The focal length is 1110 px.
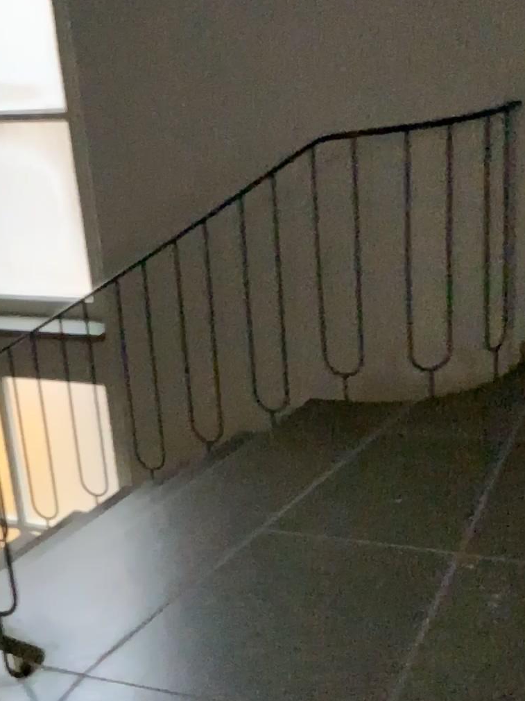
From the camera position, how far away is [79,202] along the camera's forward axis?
180 inches

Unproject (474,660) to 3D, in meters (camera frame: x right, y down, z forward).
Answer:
(0.45, 0.66, 2.35)

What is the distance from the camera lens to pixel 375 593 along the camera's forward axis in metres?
2.65

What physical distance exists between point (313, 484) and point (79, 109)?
1.97 metres

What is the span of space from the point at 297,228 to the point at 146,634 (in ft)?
6.68

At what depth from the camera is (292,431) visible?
12.1ft

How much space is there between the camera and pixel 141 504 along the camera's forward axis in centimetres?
337

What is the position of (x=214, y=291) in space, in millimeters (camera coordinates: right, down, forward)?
(-191, -235, 4419)

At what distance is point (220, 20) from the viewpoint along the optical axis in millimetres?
4075

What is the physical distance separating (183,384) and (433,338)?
3.43 feet

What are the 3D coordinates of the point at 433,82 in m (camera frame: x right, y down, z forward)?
(0.58, -0.92, 3.85)

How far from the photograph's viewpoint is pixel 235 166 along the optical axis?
4242mm

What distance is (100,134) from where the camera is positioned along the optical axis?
14.5 feet

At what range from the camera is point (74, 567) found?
9.84ft

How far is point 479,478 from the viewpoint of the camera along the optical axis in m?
3.20
